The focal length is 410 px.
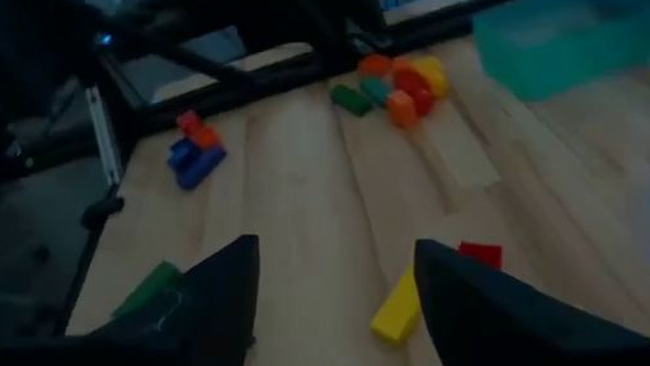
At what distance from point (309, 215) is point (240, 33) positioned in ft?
2.17

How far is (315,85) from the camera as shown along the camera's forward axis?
2.111 ft

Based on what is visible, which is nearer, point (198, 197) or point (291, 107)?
point (198, 197)

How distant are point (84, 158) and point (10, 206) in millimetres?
1742

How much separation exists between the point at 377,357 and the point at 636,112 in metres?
0.36

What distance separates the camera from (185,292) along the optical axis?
0.07 m

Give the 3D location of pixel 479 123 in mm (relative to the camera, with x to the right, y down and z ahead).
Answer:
(174, -67, 477)

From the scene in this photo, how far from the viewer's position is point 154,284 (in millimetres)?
408

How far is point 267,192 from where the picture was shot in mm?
488

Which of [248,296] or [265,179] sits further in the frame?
[265,179]

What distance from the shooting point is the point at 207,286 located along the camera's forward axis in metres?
0.07

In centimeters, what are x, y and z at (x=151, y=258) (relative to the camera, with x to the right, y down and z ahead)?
(-19.7, 8.6, 45.8)

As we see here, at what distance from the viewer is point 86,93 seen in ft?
1.97

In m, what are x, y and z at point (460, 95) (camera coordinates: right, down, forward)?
(0.168, -0.109, 0.525)

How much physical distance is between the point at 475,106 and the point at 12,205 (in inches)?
91.17

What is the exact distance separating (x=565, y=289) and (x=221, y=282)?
1.044 feet

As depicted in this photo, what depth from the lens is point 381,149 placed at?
19.33 inches

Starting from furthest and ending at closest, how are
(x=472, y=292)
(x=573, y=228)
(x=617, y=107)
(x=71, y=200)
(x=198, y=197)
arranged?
(x=71, y=200) → (x=198, y=197) → (x=617, y=107) → (x=573, y=228) → (x=472, y=292)

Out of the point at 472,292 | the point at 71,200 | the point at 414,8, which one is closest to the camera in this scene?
the point at 472,292

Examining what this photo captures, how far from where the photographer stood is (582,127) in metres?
0.43

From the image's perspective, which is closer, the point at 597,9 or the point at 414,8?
the point at 597,9

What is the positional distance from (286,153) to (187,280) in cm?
46.1

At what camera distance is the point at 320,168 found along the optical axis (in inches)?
19.47
